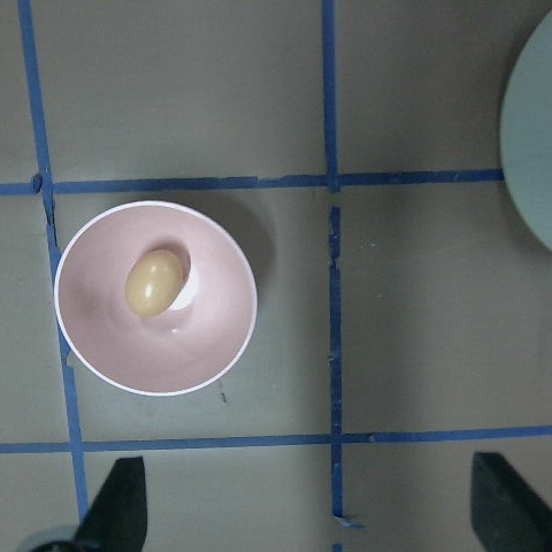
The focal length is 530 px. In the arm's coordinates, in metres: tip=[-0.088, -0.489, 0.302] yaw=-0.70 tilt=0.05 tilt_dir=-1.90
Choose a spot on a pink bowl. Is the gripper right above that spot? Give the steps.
Pink bowl: at (158, 345)
Spot straight below the gripper: (273, 287)
Error right in the image ~ -0.099 m
Error up in the image ~ -0.044 m
Image right, in the arm's axes = (cos(yaw), sin(yaw)) = (cos(-0.70), sin(-0.70)) = (0.765, -0.644)
Image up, in the arm's axes = (-sin(yaw), cos(yaw)) = (0.644, 0.765)
Move = error right * image right + error up * image up = -0.099 * (0.765, -0.644) + (-0.044) * (0.644, 0.765) = (-0.104, 0.030) m
New position = tip + move = (-0.088, -0.489) + (-0.104, 0.030) = (-0.192, -0.459) m
Distance to move = sqrt((-0.104)**2 + 0.030**2) = 0.108 m
Lined up (within 0.02 m)? 0.108 >= 0.02, so no
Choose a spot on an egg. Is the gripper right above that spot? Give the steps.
Egg: at (154, 283)
Spot straight below the gripper: (273, 287)
Error right in the image ~ -0.095 m
Error up in the image ~ 0.013 m
Image right, in the arm's axes = (cos(yaw), sin(yaw)) = (cos(-0.70), sin(-0.70)) = (0.765, -0.644)
Image up, in the arm's axes = (-sin(yaw), cos(yaw)) = (0.644, 0.765)
Move = error right * image right + error up * image up = -0.095 * (0.765, -0.644) + 0.013 * (0.644, 0.765) = (-0.064, 0.071) m
New position = tip + move = (-0.088, -0.489) + (-0.064, 0.071) = (-0.152, -0.418) m
Distance to move = sqrt((-0.064)**2 + 0.071**2) = 0.096 m
Lined up (within 0.02 m)? 0.096 >= 0.02, so no
